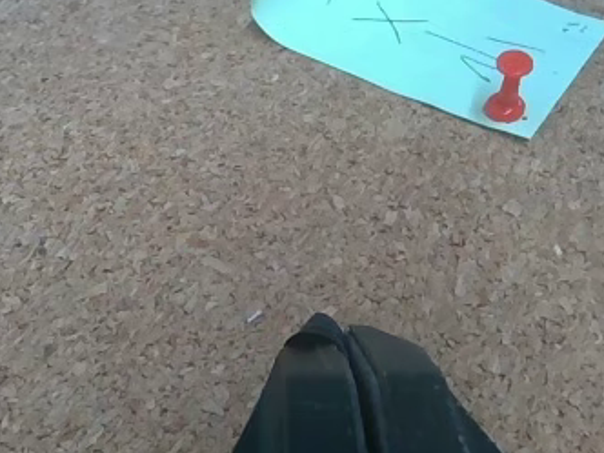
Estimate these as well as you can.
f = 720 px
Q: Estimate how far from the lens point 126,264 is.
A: 11.7 cm.
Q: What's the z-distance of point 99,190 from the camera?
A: 12.9 cm.
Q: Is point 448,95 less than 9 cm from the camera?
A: No.
